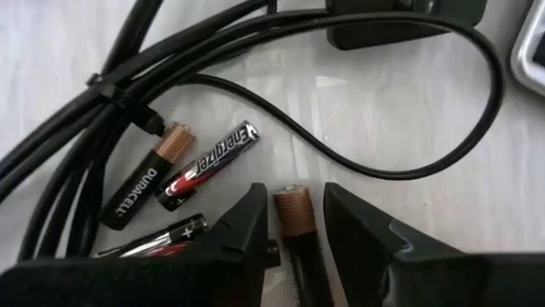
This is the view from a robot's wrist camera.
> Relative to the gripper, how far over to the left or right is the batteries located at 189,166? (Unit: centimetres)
4.1 centimetres to the left
